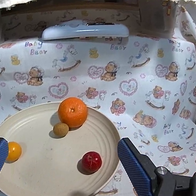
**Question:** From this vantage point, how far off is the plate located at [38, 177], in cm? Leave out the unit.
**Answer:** 16.3

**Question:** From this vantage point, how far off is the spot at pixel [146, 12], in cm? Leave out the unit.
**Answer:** 25.5

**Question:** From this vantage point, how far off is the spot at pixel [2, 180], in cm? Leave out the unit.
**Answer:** 13.5

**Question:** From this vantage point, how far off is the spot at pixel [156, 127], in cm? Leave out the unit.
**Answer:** 28.3

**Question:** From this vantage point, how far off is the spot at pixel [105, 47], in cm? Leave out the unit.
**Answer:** 23.8

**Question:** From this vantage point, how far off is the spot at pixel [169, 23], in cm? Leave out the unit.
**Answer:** 24.6

